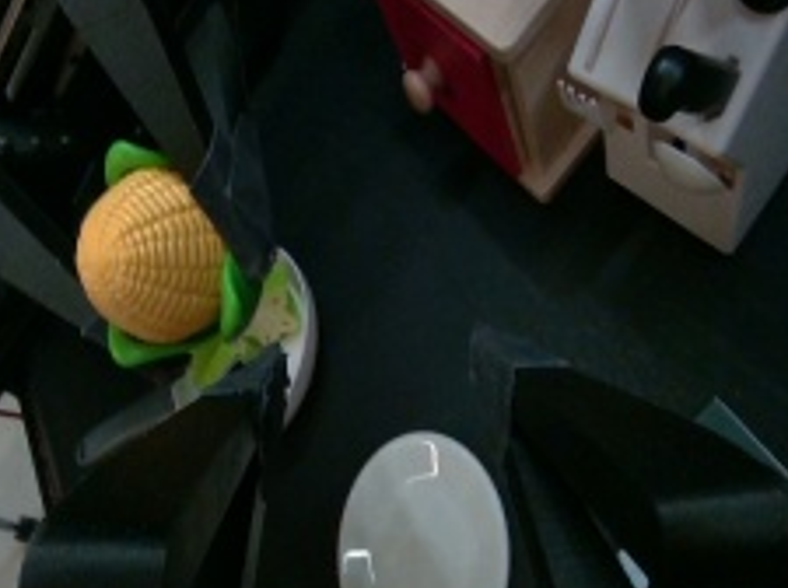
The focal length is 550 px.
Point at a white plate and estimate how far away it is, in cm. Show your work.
Location: (422, 551)
Edges: (337, 558), (509, 558)
Size in pixels = 509 - 337 = 172 px
Physical size ≈ 9.8 cm
Depth = focal length × physical size / size in pixels = 550 × 9.8 / 172 = 31.3 cm
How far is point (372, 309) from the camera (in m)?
0.37
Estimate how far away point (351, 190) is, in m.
0.42
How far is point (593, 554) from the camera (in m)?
0.11
